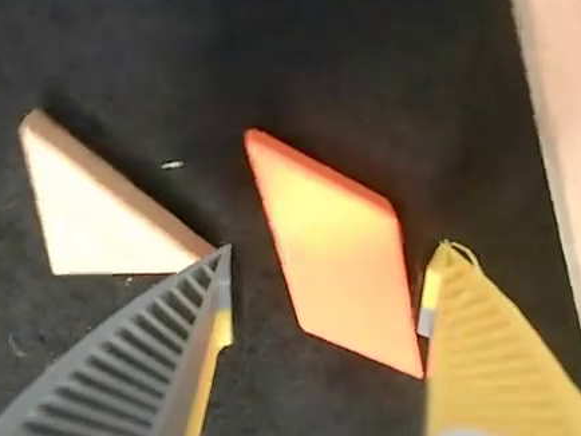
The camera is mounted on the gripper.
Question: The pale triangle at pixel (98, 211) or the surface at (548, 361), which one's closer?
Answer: The surface at (548, 361).

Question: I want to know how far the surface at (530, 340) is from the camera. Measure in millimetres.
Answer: Approx. 98 millimetres.

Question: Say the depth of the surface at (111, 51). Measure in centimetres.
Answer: Approx. 11.0 centimetres.

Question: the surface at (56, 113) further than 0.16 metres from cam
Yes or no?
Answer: No.

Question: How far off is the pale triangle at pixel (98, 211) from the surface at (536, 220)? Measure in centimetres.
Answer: Approx. 9.5 centimetres.

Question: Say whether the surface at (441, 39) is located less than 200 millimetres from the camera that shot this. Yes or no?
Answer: Yes.

